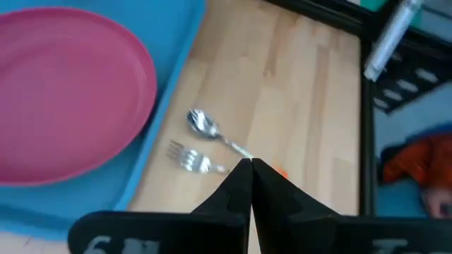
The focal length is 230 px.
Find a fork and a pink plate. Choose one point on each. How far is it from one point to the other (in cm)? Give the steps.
Fork: at (191, 159), depth ~ 32.6 cm
Pink plate: at (79, 82), depth ~ 33.1 cm
Gap across the image ~ 19.9 cm
Depth gap = 33.1 - 32.6 = 0.5 cm
Distance = sqrt(gap across the image**2 + depth gap**2) = sqrt(19.9**2 + 0.5**2) = 19.9 cm
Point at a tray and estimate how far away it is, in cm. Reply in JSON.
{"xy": [39, 209], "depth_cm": 26.1}
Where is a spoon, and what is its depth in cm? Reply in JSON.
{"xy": [203, 124], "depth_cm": 33.8}
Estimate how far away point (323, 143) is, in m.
0.38
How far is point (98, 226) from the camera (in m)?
0.04
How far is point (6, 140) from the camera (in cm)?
28.1
